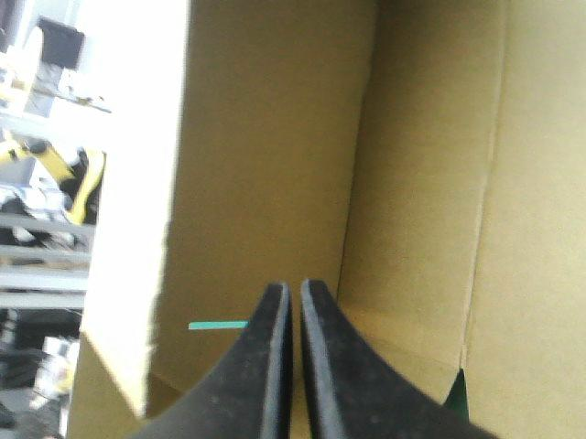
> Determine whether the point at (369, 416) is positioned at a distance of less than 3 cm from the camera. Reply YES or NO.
NO
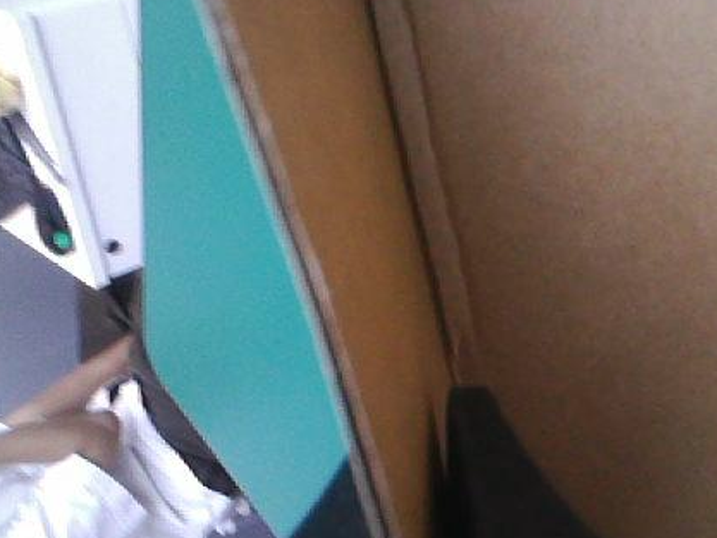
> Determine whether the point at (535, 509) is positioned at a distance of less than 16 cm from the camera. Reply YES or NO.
YES
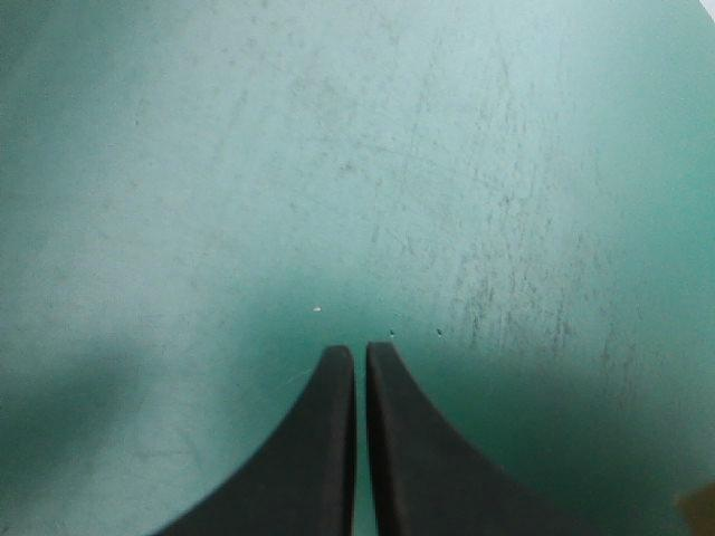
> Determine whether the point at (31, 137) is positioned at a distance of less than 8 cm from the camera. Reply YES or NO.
NO
